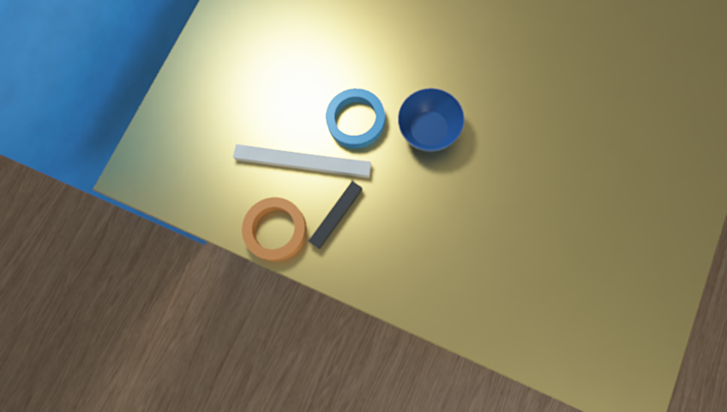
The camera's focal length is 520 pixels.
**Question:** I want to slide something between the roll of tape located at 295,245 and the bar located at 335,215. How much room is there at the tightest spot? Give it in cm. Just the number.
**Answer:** 1.0

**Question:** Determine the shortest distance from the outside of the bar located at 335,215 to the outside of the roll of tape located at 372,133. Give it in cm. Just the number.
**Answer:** 6.7

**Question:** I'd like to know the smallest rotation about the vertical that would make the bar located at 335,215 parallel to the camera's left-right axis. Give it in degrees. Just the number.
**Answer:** 55

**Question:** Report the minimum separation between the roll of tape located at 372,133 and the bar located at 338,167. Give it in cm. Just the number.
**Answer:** 2.5

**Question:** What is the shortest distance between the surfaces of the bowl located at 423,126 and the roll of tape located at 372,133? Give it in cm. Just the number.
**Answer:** 2.8

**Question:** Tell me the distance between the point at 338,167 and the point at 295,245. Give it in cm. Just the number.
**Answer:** 16.0

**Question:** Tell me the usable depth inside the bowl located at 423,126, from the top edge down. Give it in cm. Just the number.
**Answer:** 4.5

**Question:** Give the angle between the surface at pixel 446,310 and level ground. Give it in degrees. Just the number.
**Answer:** 0

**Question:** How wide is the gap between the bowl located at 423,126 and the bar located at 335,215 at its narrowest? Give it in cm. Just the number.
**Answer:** 11.3

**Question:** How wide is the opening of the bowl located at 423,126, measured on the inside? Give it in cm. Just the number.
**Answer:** 11.4

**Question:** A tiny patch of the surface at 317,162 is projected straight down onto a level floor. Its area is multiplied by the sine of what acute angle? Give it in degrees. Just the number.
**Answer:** 90

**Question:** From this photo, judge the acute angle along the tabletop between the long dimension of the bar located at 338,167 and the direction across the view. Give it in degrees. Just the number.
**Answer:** 9

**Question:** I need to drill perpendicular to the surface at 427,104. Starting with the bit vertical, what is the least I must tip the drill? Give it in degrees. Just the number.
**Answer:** 52

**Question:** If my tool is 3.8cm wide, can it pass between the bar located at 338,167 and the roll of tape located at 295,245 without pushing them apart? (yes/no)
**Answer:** yes

